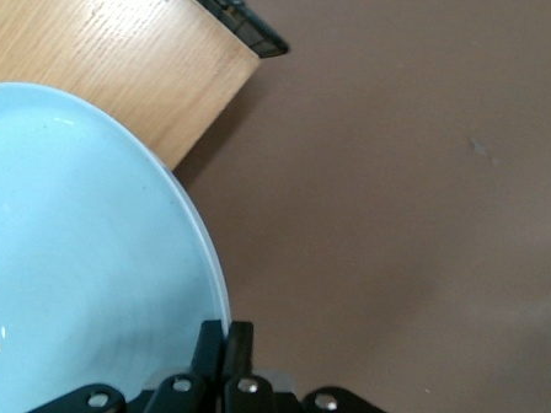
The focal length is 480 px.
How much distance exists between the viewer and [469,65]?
472 mm

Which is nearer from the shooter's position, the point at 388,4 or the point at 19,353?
the point at 19,353

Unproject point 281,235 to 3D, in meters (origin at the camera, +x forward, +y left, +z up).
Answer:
(0.498, -0.005, -0.029)

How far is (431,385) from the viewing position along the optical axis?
58.2cm

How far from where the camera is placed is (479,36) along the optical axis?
1.525ft

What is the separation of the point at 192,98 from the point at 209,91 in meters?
0.01

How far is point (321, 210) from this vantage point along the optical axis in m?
0.50

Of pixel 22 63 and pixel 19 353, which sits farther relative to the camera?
pixel 22 63

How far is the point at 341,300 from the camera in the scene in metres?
0.53

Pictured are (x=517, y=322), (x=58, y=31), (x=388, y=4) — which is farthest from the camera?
(x=517, y=322)

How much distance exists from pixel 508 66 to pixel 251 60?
321mm

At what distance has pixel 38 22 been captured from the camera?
0.864ft

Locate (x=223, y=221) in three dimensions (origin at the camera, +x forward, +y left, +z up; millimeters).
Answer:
(485, 53, -15)

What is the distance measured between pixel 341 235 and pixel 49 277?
36.8cm

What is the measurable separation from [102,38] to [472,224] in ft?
1.39

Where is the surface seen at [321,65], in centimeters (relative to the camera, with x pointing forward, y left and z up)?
(45.2, -4.4, 13.5)

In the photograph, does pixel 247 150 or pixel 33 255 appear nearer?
pixel 33 255

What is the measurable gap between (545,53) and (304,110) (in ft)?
0.83

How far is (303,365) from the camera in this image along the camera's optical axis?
550 millimetres

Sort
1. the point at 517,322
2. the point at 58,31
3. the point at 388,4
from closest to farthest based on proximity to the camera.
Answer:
1. the point at 58,31
2. the point at 388,4
3. the point at 517,322

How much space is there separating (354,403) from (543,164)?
1.622 ft

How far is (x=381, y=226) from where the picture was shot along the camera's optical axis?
51.2 cm

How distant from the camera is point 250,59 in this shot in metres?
0.29
